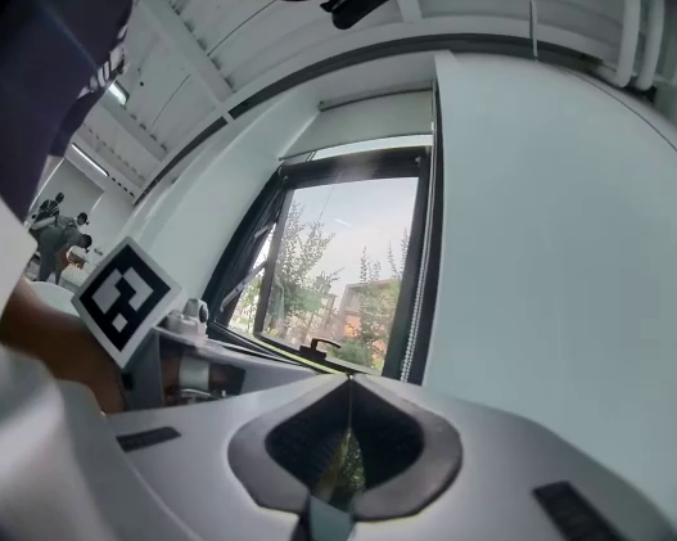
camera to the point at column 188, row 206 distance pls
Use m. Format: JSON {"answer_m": 0.595}
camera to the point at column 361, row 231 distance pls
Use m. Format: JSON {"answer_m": 0.728}
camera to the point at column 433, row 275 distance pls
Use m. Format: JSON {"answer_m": 0.366}
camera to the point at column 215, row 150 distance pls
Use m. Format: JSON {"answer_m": 1.379}
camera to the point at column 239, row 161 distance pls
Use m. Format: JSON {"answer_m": 0.734}
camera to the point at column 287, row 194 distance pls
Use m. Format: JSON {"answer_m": 0.947}
